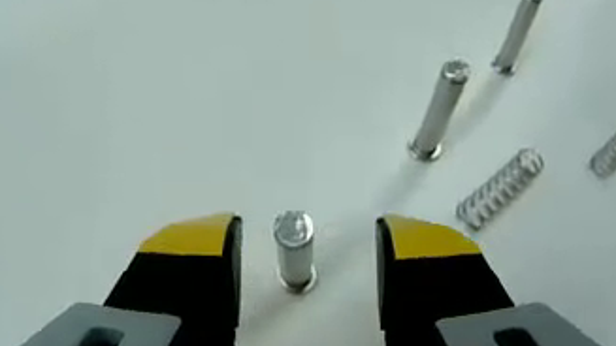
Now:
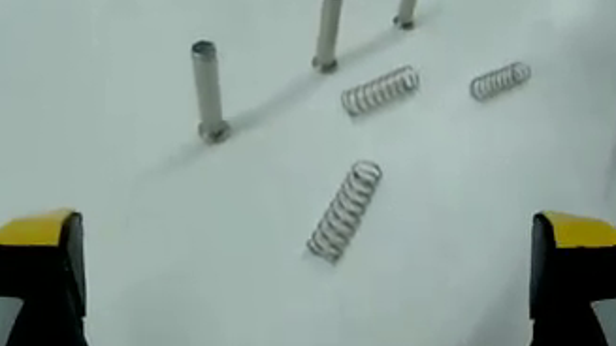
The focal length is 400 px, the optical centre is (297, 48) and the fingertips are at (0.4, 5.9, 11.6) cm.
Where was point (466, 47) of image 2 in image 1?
[577, 104]
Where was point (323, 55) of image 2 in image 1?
[425, 139]
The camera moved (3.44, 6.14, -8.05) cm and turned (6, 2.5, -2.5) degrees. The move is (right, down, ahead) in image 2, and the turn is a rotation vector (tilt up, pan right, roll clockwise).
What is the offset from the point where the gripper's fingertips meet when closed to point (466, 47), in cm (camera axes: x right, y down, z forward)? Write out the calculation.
Match in image 1: (577, 104)
Lens distortion: too large to triangulate
Estimated depth ≈ 29.7 cm
Right of the camera ≈ 13.3 cm
Down from the camera ≈ 0.0 cm
From the fingertips = (right, down, depth) − fingertips = (13.3, 0.0, 29.7) − (0.4, 5.9, 11.6) = (12.9, -5.9, 18.1) cm
Between the fingers? no
